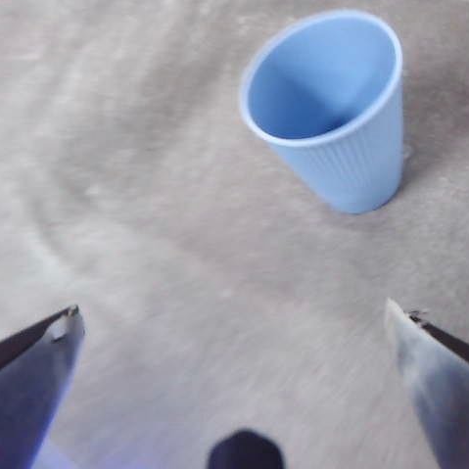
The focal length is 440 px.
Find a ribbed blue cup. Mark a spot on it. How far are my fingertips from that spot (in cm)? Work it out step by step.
Where the fingertips would meet: at (242, 338), depth ≈ 12.3 cm
Ribbed blue cup: at (321, 91), depth ≈ 28.0 cm
Ahead = object depth - fingertip depth = 28.0 - 12.3 = 15.7 cm
Right of the fingertips ≈ 5.1 cm
Down from the fingertips ≈ -11.9 cm
Total distance = √(ahead² + right² + down²) = √(15.7² + 5.1² + (-11.9)²) = 20.3 cm
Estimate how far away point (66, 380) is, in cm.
11.8
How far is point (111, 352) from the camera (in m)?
0.34
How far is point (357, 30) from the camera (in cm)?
23.4
